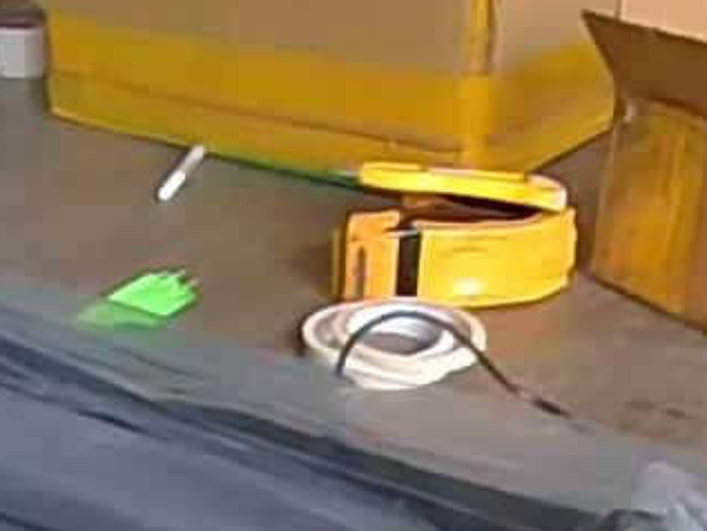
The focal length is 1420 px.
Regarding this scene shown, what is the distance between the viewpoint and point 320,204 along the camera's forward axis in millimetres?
1139

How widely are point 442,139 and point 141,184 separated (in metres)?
0.253

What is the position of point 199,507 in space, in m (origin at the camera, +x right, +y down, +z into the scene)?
(-0.055, 0.087, 0.504)

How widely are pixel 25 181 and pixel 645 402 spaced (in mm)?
564

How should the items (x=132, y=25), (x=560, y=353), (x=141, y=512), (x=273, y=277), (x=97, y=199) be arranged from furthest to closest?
(x=132, y=25), (x=97, y=199), (x=273, y=277), (x=560, y=353), (x=141, y=512)

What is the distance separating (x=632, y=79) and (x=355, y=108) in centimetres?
29.4

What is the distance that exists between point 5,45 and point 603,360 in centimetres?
81.1

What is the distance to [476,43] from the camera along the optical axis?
1066 millimetres

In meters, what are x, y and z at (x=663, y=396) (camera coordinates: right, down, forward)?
(0.180, 0.077, 0.849)

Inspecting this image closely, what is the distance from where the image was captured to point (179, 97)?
125.3 cm

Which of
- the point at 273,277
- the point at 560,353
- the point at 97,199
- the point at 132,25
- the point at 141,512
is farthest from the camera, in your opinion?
the point at 132,25

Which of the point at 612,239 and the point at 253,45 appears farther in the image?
the point at 253,45

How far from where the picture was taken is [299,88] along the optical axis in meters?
1.180

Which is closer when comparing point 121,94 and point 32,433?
point 32,433

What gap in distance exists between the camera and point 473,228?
3.085ft

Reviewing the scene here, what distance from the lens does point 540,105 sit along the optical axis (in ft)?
4.092

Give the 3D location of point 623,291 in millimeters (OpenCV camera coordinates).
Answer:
(178, 18, 969)

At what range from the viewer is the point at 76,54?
1285 mm

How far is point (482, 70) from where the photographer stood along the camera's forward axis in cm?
107.7

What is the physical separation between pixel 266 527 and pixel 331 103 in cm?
71.2

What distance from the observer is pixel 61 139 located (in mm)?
1272

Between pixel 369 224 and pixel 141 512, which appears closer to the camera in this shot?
pixel 141 512

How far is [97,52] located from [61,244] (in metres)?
0.304
